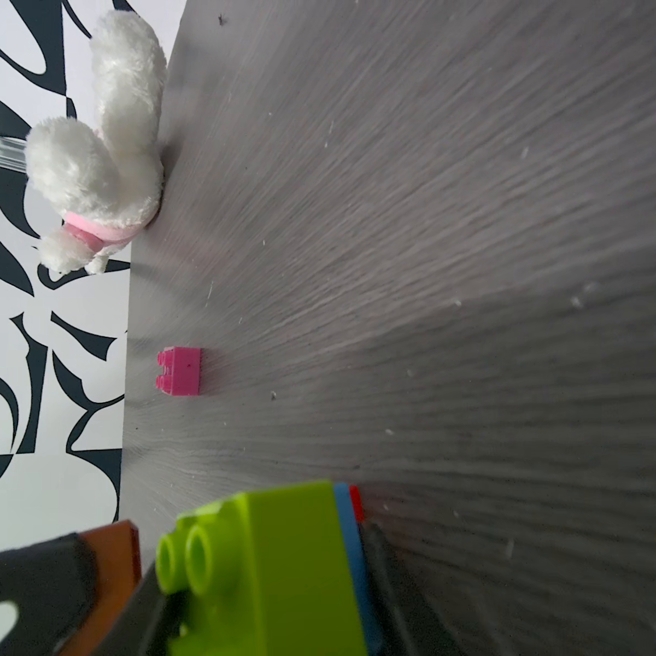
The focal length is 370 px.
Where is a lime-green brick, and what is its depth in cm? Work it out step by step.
Pixel: (255, 556)
Endpoints: (187, 591), (348, 567)
Apparent size = √((348 − 187)² + (591 − 567)²) = 163 px
Actual size ≈ 3.0 cm
Distance = focal length × actual size / apparent size = 370 × 3.0 / 163 = 6.8 cm
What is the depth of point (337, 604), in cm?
6.5
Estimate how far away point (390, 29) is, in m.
0.115
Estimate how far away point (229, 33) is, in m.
0.262
